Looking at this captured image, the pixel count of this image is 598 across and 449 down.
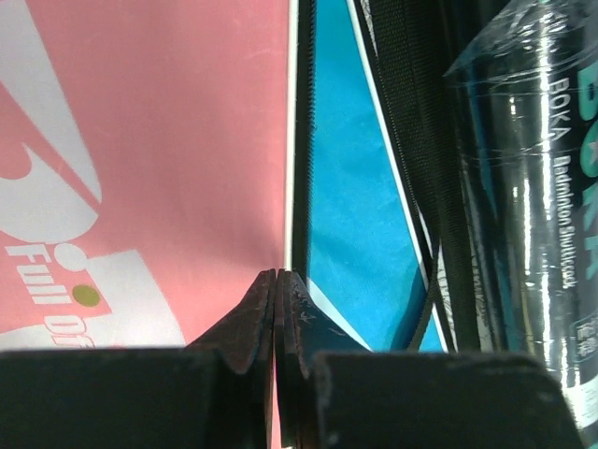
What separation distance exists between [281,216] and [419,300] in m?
0.119

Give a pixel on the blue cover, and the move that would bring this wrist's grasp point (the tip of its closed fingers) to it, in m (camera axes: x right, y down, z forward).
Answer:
[347,187], offset (0.032, -0.040, 0.062)

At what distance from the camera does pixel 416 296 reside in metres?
0.246

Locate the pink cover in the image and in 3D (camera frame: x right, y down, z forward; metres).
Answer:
[122,140], at (-0.066, -0.031, 0.148)

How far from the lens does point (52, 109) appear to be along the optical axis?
0.142 meters

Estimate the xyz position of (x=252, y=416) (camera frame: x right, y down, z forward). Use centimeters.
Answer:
(-0.6, 2.5, 5.1)

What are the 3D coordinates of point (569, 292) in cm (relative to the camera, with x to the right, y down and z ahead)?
(14.6, 3.7, 22.0)

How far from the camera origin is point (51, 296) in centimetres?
17.6

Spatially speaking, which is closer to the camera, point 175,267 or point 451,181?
point 175,267

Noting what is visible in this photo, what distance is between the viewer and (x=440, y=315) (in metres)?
0.257

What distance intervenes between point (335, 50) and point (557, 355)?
21.4 cm

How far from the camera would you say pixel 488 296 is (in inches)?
9.46

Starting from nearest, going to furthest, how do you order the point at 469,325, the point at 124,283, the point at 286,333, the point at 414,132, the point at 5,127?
the point at 286,333 → the point at 5,127 → the point at 124,283 → the point at 414,132 → the point at 469,325

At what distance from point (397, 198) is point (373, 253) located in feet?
0.109

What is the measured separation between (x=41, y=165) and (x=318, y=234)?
0.131 meters

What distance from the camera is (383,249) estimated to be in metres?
0.229

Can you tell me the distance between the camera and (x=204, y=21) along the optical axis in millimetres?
144

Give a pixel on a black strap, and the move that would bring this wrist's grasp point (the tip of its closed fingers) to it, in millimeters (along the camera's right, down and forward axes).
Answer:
(412, 140), offset (66, -64, 63)

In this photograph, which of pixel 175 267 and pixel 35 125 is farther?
pixel 175 267

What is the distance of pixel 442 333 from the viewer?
0.860ft
